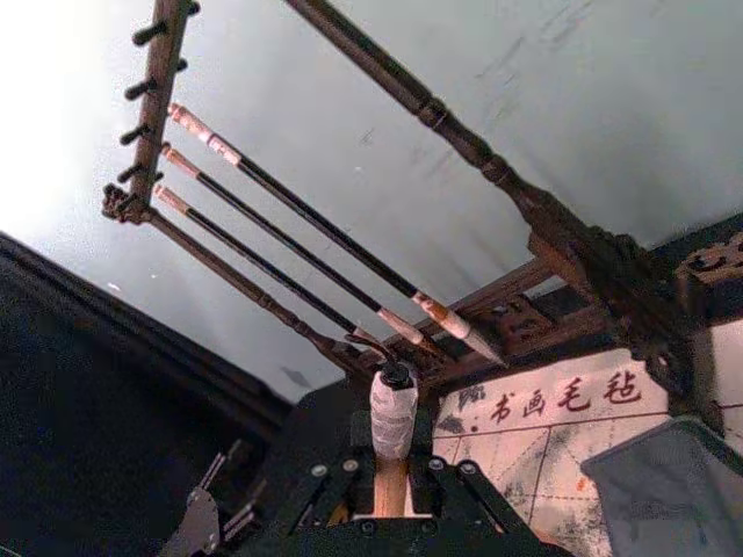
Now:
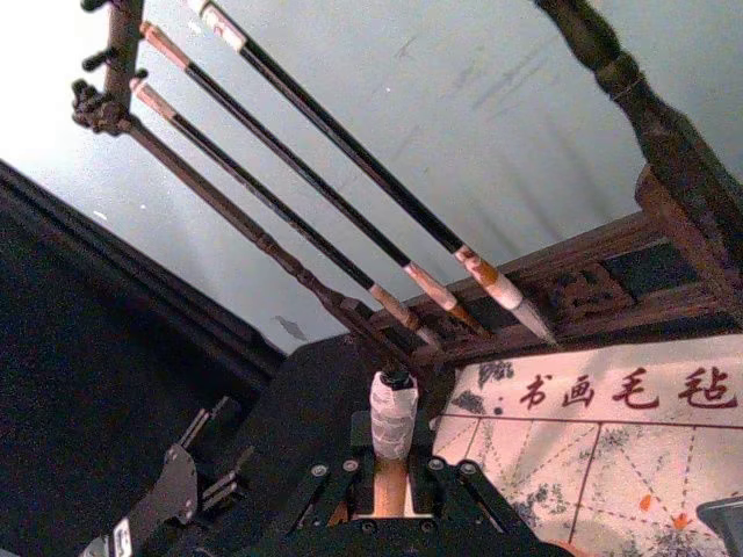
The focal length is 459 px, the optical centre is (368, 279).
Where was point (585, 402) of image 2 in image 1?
[539, 411]
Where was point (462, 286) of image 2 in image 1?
[425, 323]
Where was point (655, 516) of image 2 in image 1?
[587, 493]
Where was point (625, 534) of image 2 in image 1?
[567, 511]
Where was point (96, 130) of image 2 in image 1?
[122, 221]
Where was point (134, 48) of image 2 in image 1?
[155, 161]
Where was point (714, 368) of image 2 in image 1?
[626, 371]
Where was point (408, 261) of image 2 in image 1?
[379, 307]
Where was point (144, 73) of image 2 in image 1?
[160, 176]
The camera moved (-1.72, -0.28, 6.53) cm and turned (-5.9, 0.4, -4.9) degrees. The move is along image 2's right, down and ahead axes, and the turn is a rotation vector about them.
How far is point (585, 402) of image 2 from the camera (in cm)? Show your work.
In image 1: (539, 411)
Lens distortion: small
Without the rotation = (539, 411) rotated by (5.9, -0.4, 4.9) degrees = (522, 374)
Disparity in x = 522 - 585 = -63 px
Pixels from centre = 522 - 368 = 154 px
Depth = (focal length · move right - pixels from centre · move ahead) / disparity = (459 · (-1.72) - 154 · 6.53) / (-63) = (-789.48 - 1005.62) / (-63) = -1795.1 / (-63) = 28.5 cm
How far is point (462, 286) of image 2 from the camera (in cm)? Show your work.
In image 1: (425, 323)
Lens distortion: small
Without the rotation = (425, 323) rotated by (5.9, -0.4, 4.9) degrees = (420, 280)
Disparity in x = 420 - 462 = -42 px
Pixels from centre = 420 - 368 = 52 px
Depth = (focal length · move right - pixels from centre · move ahead) / disparity = (459 · (-1.72) - 52 · 6.53) / (-42) = (-789.48 - 339.56) / (-42) = -1129.04 / (-42) = 26.9 cm
